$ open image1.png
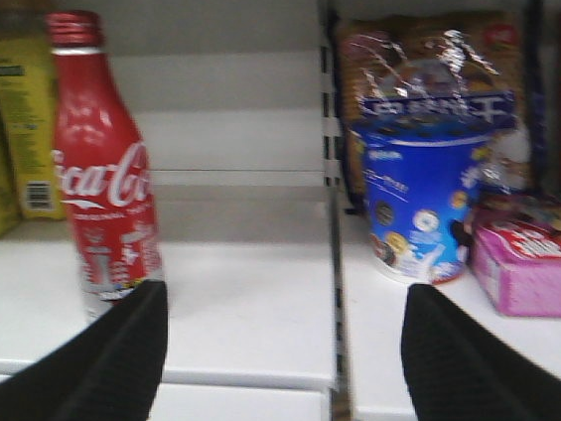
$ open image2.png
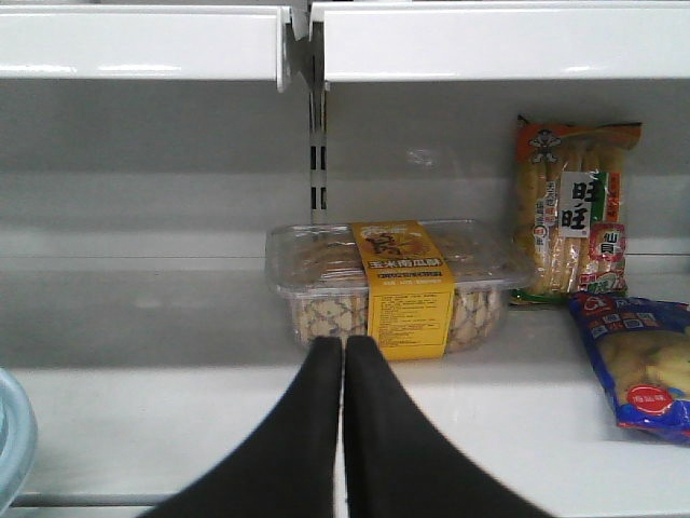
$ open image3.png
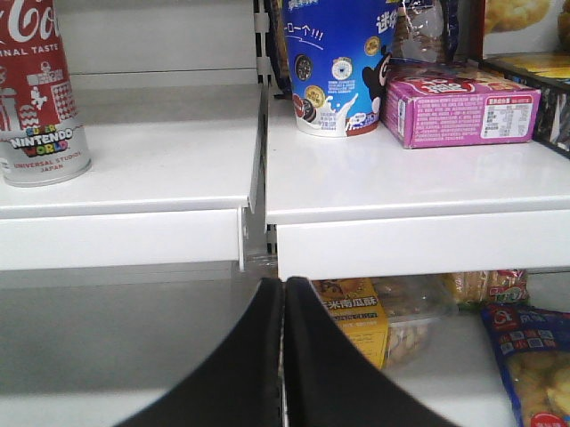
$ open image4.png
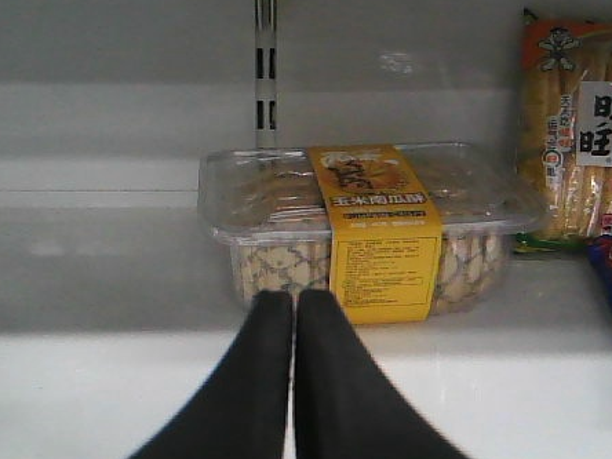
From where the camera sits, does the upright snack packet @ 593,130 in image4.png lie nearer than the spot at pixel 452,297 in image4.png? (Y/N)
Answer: N
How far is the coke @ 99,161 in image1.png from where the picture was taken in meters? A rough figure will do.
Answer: The depth is 0.27 m.
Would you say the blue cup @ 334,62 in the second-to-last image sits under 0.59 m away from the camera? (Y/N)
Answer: Y
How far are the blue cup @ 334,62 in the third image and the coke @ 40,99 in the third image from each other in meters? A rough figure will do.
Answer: I get 0.19 m.
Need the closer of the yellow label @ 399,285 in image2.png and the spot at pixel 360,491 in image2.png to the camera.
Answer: It looks like the spot at pixel 360,491 in image2.png is nearer.
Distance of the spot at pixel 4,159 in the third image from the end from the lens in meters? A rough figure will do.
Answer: Approximately 0.62 m.
